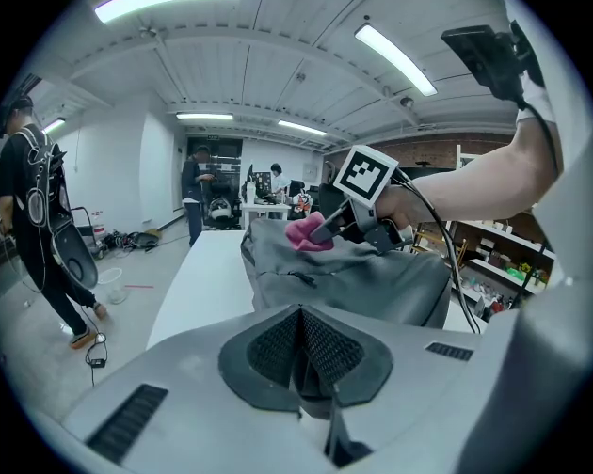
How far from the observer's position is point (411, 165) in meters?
2.248

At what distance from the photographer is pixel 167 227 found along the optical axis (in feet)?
9.218

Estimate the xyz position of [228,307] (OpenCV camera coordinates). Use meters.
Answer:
(-0.123, 0.126, 0.229)

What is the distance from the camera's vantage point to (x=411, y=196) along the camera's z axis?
16.3 centimetres

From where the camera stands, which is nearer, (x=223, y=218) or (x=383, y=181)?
(x=383, y=181)

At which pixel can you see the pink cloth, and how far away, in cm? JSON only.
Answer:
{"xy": [303, 231], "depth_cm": 28.3}

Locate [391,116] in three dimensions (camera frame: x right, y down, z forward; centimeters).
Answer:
(195.3, -251.6, 208.0)

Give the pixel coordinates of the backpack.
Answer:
(351, 278)

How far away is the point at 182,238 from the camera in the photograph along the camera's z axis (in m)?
2.378

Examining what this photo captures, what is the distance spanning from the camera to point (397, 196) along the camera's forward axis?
6.74 inches

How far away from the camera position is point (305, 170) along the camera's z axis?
15.992 feet

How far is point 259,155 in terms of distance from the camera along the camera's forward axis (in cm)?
426.6

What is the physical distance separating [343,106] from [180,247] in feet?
13.431

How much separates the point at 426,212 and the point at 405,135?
357.0cm

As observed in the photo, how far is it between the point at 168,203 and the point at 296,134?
399.1 cm

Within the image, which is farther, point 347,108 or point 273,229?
point 347,108

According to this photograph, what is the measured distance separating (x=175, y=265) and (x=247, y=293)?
1.978m

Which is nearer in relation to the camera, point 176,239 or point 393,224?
point 393,224

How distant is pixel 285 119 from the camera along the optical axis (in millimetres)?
2843
